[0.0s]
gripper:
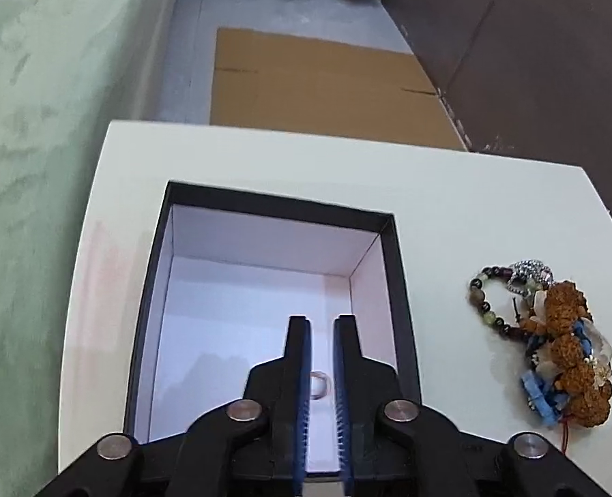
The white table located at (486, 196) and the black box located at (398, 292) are 18 cm apart.
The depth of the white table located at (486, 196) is 31 cm.
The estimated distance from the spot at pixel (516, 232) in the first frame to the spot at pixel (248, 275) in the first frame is 21 cm.
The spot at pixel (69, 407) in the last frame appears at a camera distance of 16 cm.
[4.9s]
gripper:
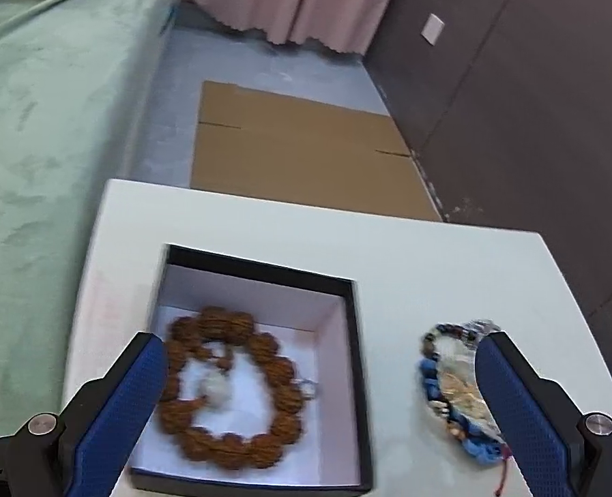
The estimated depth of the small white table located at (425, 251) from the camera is 36 cm.
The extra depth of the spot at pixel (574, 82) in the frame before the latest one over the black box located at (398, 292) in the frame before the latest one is 52 cm.
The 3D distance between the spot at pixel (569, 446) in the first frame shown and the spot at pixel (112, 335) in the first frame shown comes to 27 cm.
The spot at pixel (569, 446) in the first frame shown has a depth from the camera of 20 cm.
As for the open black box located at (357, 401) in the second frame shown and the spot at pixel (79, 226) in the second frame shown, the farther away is the spot at pixel (79, 226) in the second frame shown.
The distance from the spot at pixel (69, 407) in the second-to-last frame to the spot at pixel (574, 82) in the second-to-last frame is 96 cm.
